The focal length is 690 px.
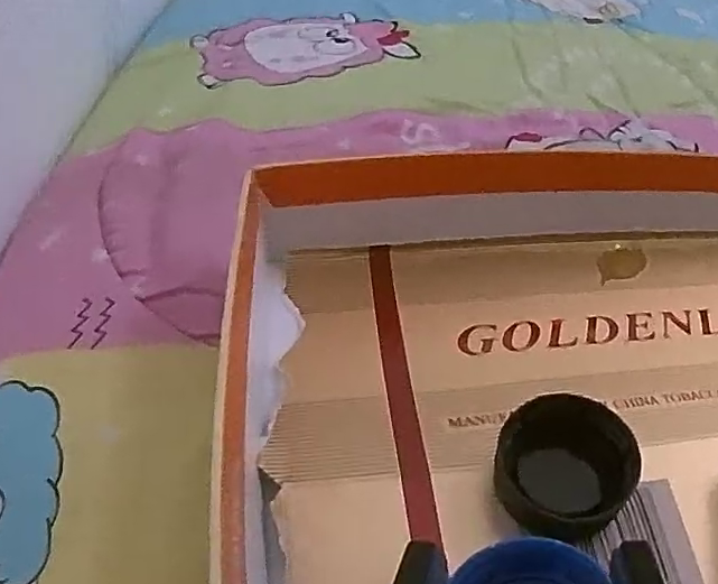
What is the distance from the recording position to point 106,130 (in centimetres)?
30.2

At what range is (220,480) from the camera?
0.384 feet

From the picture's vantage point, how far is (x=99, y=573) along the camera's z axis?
0.14m

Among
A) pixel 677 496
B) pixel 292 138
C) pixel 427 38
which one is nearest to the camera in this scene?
pixel 677 496

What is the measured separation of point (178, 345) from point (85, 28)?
0.782 ft

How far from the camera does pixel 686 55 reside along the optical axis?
1.174 feet

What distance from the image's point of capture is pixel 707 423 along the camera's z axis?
0.15 metres

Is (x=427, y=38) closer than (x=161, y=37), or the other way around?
(x=427, y=38)

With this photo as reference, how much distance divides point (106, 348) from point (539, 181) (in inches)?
5.36

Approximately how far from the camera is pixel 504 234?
21.0cm

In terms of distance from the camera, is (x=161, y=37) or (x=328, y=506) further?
(x=161, y=37)

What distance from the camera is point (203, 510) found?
5.89 inches

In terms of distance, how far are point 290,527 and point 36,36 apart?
0.843 feet

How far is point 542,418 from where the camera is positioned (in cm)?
14.0

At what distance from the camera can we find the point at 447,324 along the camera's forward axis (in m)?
0.19

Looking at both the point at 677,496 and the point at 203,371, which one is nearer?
the point at 677,496

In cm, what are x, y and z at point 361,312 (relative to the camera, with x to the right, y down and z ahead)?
(0.1, 0.6, 19.2)

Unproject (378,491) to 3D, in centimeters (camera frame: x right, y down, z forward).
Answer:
(0.3, 4.2, 14.3)

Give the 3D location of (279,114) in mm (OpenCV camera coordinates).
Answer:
(-37, -76, 292)

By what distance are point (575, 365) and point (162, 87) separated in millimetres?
255

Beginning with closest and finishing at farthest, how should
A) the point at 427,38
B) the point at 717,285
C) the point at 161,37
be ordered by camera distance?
the point at 717,285 → the point at 427,38 → the point at 161,37

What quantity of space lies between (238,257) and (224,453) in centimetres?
5.6

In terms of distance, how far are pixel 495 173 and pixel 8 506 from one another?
0.16m
